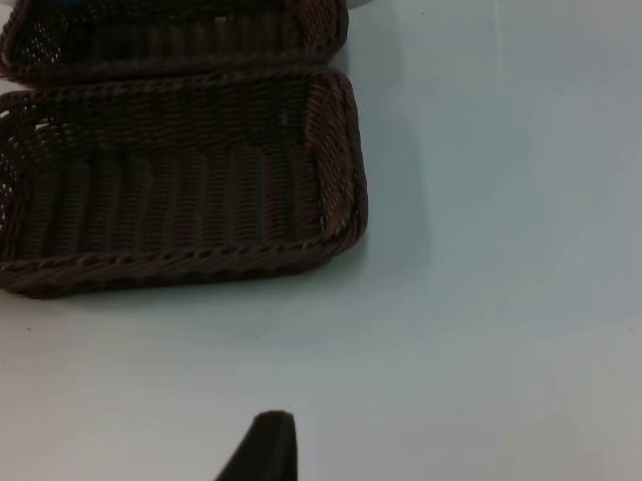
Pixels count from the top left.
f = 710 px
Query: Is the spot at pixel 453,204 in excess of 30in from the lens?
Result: no
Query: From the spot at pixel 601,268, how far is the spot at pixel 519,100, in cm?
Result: 19.1cm
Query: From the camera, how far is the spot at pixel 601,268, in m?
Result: 0.489m
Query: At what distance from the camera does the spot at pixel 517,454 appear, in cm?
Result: 40.4cm
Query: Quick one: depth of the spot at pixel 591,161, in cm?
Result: 55.9cm
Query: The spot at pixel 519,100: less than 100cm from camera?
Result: yes
